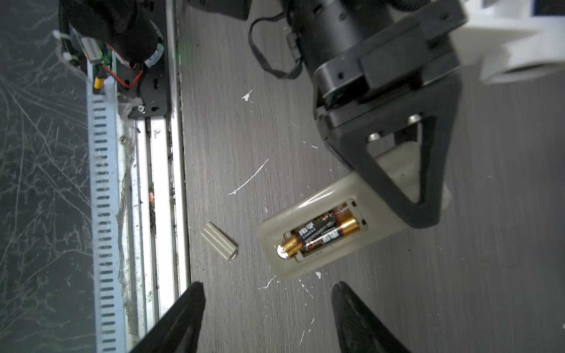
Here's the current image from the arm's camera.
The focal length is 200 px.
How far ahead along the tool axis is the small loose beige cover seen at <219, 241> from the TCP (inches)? 6.3
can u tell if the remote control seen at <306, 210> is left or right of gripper right
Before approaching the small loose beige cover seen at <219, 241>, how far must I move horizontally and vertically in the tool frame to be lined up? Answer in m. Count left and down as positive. +0.071, +0.121
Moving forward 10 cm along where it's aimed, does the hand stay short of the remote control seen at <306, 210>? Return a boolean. false
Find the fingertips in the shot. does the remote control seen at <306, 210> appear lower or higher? higher
